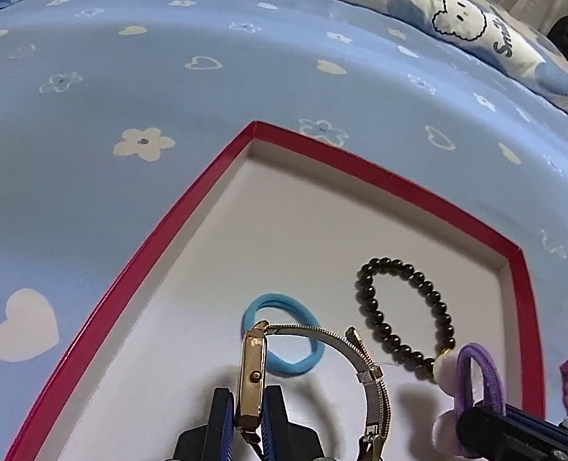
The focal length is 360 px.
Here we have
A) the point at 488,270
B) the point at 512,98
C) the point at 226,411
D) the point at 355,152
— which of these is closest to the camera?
the point at 226,411

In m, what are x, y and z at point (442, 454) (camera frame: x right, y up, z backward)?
(0.080, -0.102, -0.139)

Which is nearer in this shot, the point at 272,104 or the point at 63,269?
the point at 63,269

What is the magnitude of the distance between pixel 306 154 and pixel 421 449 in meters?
0.19

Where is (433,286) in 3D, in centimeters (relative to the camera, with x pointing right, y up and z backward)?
(9.0, -3.0, -20.4)

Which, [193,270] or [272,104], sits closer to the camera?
[193,270]

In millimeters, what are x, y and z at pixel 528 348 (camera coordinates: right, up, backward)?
(151, -61, -177)

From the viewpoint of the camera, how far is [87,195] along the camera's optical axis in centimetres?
19.8

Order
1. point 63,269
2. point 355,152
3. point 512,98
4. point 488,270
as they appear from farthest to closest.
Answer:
point 512,98, point 355,152, point 488,270, point 63,269

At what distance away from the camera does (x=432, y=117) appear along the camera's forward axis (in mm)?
382

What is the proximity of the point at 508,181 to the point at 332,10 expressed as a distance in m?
0.50

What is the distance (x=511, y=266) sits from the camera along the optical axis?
0.756ft

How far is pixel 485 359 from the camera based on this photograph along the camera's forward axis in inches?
4.97

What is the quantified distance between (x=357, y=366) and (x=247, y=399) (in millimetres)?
46

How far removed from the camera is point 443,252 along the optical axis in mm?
235

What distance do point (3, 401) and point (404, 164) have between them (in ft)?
1.03

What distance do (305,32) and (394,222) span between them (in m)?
0.38

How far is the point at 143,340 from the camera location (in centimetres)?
14.3

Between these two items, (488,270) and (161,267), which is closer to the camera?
(161,267)

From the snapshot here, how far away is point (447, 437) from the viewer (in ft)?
0.41

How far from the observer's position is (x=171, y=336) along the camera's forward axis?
0.486ft

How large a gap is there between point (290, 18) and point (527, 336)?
0.54 m

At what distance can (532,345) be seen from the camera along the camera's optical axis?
0.17 metres
